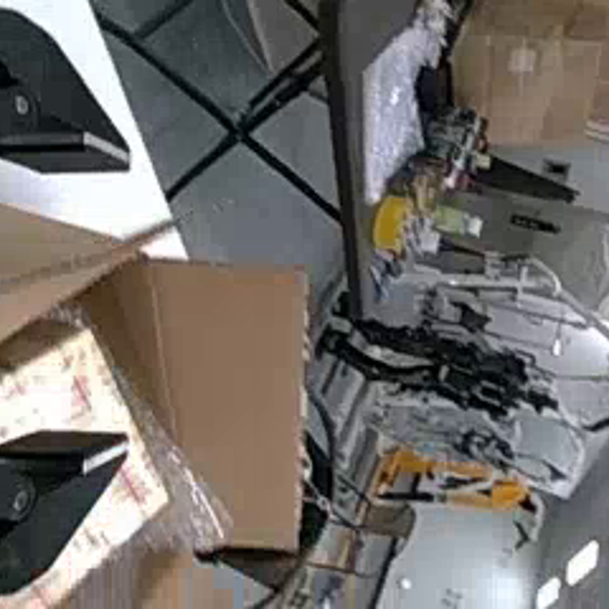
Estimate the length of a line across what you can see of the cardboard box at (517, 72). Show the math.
Physical size ≈ 31.4 cm
Edge pixels: (455, 72), (597, 72)
Size in the image = 597 - 455 = 142 px
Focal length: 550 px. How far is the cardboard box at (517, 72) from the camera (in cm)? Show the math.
Depth = focal length · physical size / size in the image = 550 · 31.4 / 142 = 121.6 cm
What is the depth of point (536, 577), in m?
8.68
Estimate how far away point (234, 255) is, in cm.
216.7
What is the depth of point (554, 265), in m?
4.50
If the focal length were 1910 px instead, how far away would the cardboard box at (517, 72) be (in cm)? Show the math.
Depth = focal length · physical size / size in the image = 1910 · 31.4 / 142 = 422.4 cm
